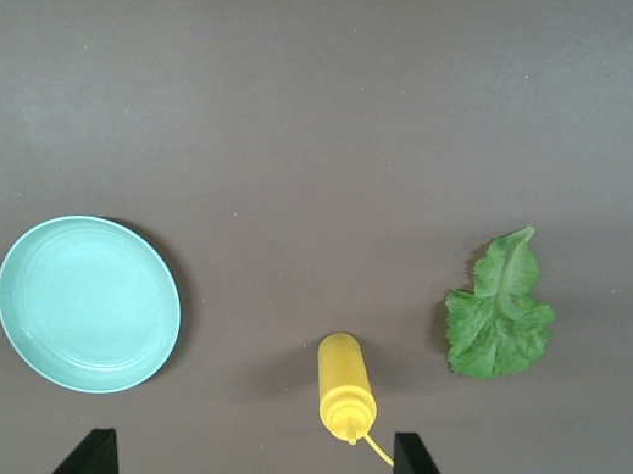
Q1. Sideways, where's the green lettuce leaf compared to the fingertips?
A: left: 23.7 centimeters B: right: 23.7 centimeters
A1. B: right: 23.7 centimeters

Q2. Relative to my fingertips, how far to the side is the yellow squeeze bottle?
A: right: 6.0 centimeters B: left: 6.0 centimeters
A2. A: right: 6.0 centimeters

Q3. How far is the mint-green plate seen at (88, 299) from the end of the gripper fingers?
A: 41.6 centimeters B: 22.8 centimeters
A3. A: 41.6 centimeters

Q4. Report the distance the yellow squeeze bottle lies ahead of the fingertips along the gripper's heading.
A: 20.4 centimeters B: 60.2 centimeters C: 35.1 centimeters
A4. A: 20.4 centimeters

Q5. how far in front of the tool tip is the green lettuce leaf, along the approach
A: 21.1 centimeters B: 33.8 centimeters
A5. B: 33.8 centimeters

